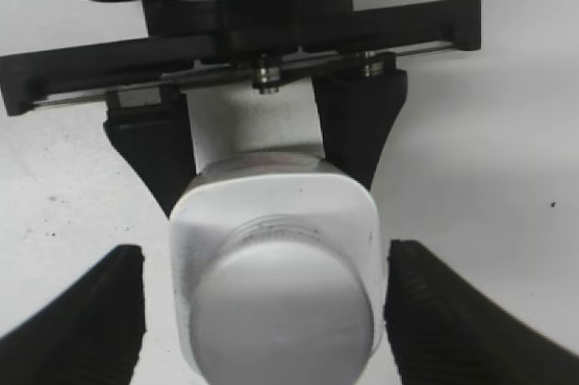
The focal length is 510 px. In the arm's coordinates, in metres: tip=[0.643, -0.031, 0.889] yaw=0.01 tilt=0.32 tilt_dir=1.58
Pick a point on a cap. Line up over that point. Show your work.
Cap: at (283, 339)
Going straight down, the gripper lands at: (267, 281)
Offset right in the image ≈ 0.003 m
Offset up in the image ≈ -0.006 m
Image right, in the arm's axes = (cos(yaw), sin(yaw)) = (cos(0.01), sin(0.01)) = (1.000, 0.010)
Image up, in the arm's axes = (-sin(yaw), cos(yaw)) = (-0.010, 1.000)
Move = offset right × image right + offset up × image up = 0.003 × (1.000, 0.010) + (-0.006) × (-0.010, 1.000) = (0.003, -0.006) m
New position = tip + move = (0.643, -0.031) + (0.003, -0.006) = (0.646, -0.037) m
Distance to move = √(0.003² + (-0.006)²) = 0.007 m
Lined up before moving (within 0.02 m)? 0.007 < 0.02, so yes
